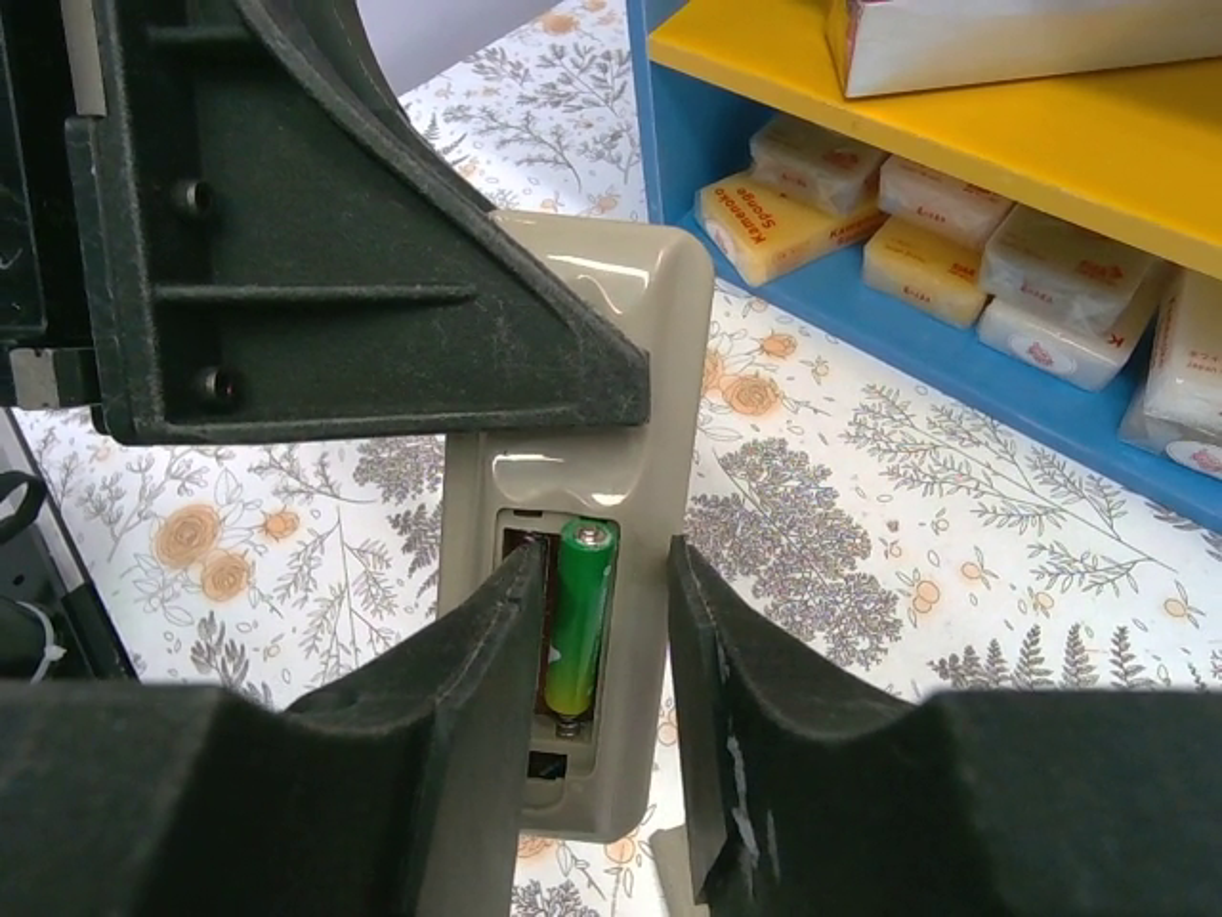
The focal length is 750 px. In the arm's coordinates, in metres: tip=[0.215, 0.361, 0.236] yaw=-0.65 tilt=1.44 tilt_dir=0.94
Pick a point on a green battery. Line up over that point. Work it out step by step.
Green battery: pixel (587, 543)
Going straight down, the gripper lands at: (604, 563)
Gap right in the image ≈ -0.002 m
Gap up in the image ≈ -0.001 m
Image right, in the arm's axes = (cos(yaw), sin(yaw)) = (cos(-0.65), sin(-0.65)) = (0.796, -0.605)
Image up, in the arm's axes = (-sin(yaw), cos(yaw)) = (0.605, 0.796)
Move = gap right × image right + gap up × image up = -0.002 × (0.796, -0.605) + (-0.001) × (0.605, 0.796) = (-0.002, 0.000) m
Goal = tip + move = (0.215, 0.361) + (-0.002, 0.000) = (0.213, 0.361) m
Length of the move = √((-0.002)² + 0.000²) = 0.002 m
Lined up to begin with (within 0.02 m)? 0.002 < 0.02, so yes
